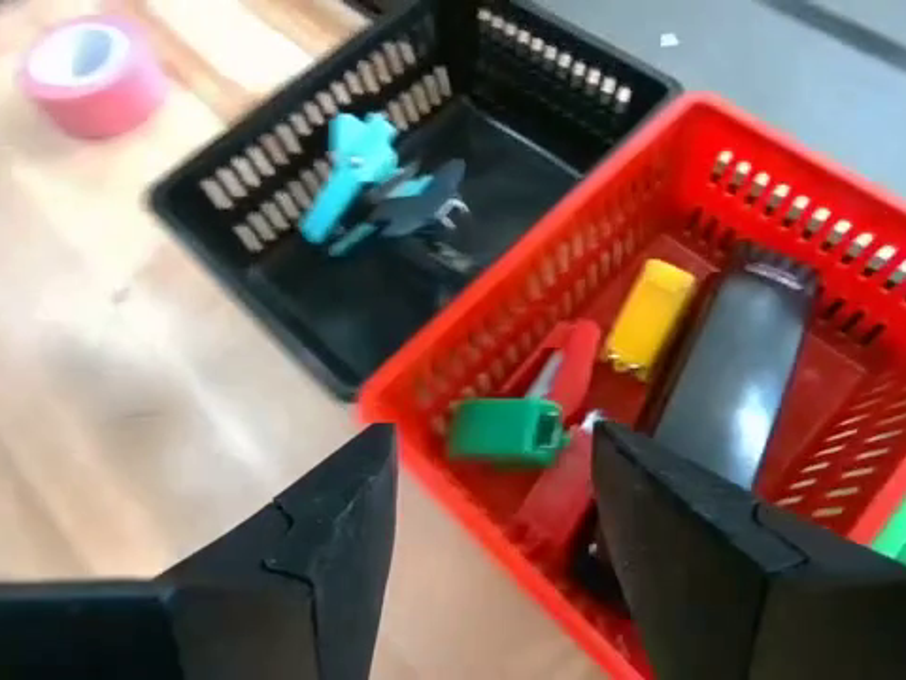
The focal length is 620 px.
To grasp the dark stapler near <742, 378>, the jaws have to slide right.
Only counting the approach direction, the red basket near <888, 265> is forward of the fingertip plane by 0.083m.
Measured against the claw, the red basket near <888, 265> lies right.
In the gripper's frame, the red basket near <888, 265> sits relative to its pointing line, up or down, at 0.013m up.
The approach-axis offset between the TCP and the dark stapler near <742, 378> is 0.051m.
